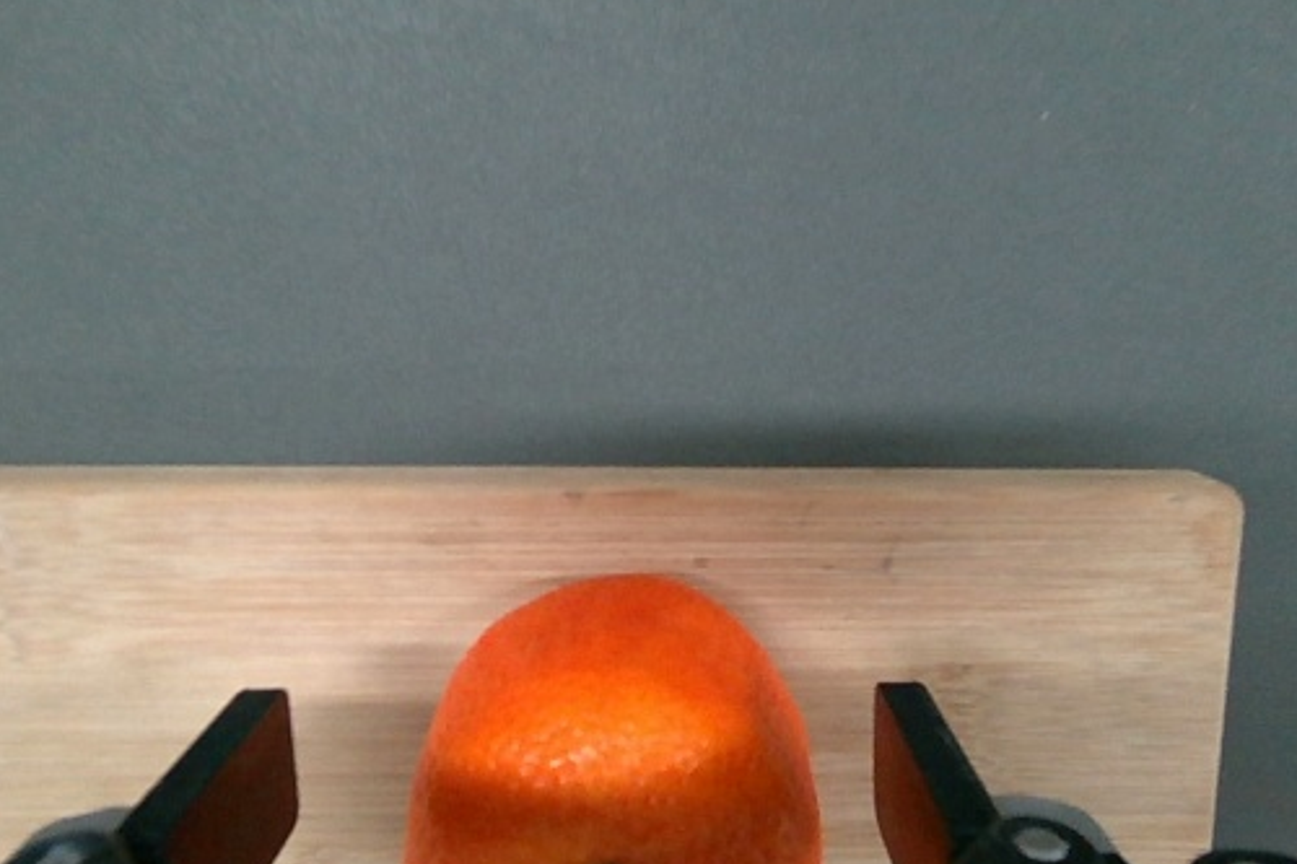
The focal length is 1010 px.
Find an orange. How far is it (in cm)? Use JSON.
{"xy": [618, 821], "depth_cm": 14.0}
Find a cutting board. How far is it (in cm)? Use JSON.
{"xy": [35, 631], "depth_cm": 19.2}
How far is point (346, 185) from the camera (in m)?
0.194
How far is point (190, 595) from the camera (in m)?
0.192
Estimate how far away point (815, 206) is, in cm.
19.7
